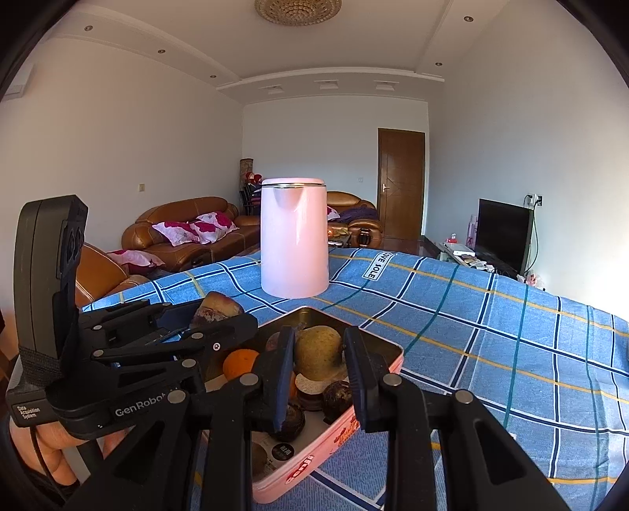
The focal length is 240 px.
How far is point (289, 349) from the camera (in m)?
0.099
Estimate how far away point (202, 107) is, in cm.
280.1
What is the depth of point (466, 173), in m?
2.288
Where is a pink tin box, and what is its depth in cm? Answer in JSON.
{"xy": [338, 444], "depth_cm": 16.2}
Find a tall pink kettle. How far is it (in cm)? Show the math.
Position in the image: (294, 238)
Opposite edges: (260, 238), (327, 237)
Span in the image = √((327 - 260)² + (238 - 237)²) = 67 px
Real span ≈ 12.5 cm
Depth = focal length × real span / span in the image = 240 × 12.5 / 67 = 44.8 cm
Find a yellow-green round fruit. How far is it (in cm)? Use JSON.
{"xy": [319, 352], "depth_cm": 10.2}
